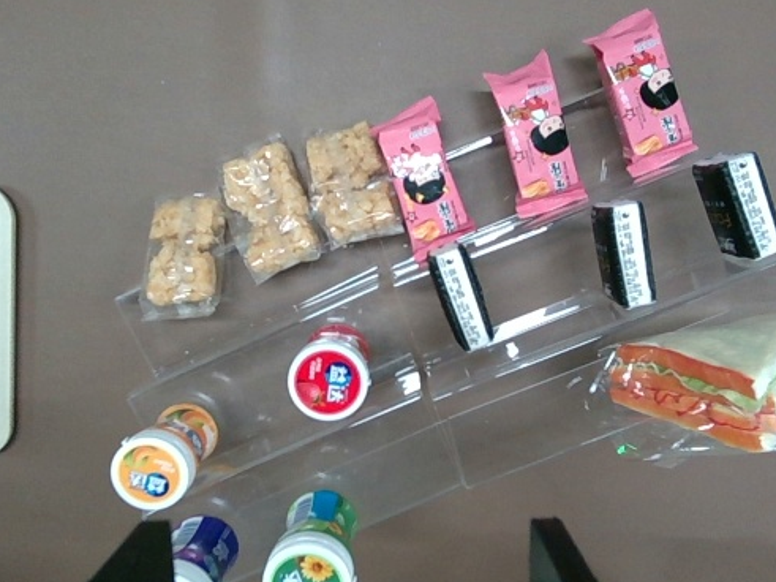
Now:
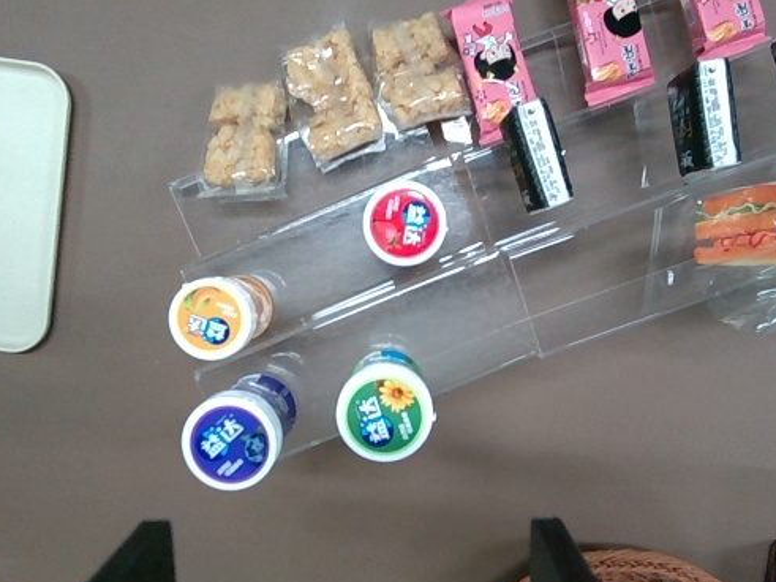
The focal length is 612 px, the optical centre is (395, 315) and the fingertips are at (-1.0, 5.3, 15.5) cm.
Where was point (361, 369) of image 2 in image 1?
[284, 539]
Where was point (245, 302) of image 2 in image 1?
[182, 457]
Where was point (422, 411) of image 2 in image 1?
[341, 581]
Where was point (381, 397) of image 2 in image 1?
[302, 571]
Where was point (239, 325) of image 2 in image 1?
[178, 477]
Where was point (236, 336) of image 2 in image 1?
[175, 487]
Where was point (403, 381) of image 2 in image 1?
[322, 557]
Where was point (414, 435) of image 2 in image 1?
out of view
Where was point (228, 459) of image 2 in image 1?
out of view
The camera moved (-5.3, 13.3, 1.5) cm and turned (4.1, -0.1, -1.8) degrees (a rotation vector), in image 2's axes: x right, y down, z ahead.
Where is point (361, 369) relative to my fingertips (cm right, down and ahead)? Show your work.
In image 1: (284, 539)
Lens distortion: small
Without the rotation = (284, 539) rotated by (-4.1, 0.1, 1.8) degrees = (274, 586)
Disparity in y = 586 - 369 = 217 px
Pixels from centre = 586 - 315 = 271 px
Depth = (focal length · move down - pixels from centre · move ahead) / disparity = (612 · 13.3 - 271 · 1.5) / 217 = (8139.6 - 406.5) / 217 = 7733.1 / 217 = 35.6 cm
Right of the camera = (x - centre x) · depth / focal length = (361 - 395) · 35.6 / 612 = -2.0 cm
Down from the camera = (y - centre y) · depth / focal length = (369 - 315) · 35.6 / 612 = 3.1 cm
Offset = (right, down, depth) - fingertips = (-2.0, 3.1, 35.6) - (-1.0, 5.3, 15.5) = (-1.0, -2.2, 20.1) cm
Is that point where the fingertips would close? no
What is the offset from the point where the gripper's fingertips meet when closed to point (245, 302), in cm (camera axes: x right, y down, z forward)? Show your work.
In image 1: (182, 457)
Lens distortion: small
Without the rotation = (182, 457) rotated by (-4.1, 0.1, 1.8) degrees = (174, 497)
Disparity in y = 497 - 302 = 195 px
Pixels from centre = 497 - 315 = 182 px
Depth = (focal length · move down - pixels from centre · move ahead) / disparity = (612 · 13.3 - 182 · 1.5) / 195 = (8139.6 - 273) / 195 = 7866.6 / 195 = 40.3 cm
Right of the camera = (x - centre x) · depth / focal length = (245 - 395) · 40.3 / 612 = -9.9 cm
Down from the camera = (y - centre y) · depth / focal length = (302 - 315) · 40.3 / 612 = -0.9 cm
Offset = (right, down, depth) - fingertips = (-9.9, -0.9, 40.3) - (-1.0, 5.3, 15.5) = (-8.9, -6.2, 24.8) cm
Is that point where the fingertips would close? no
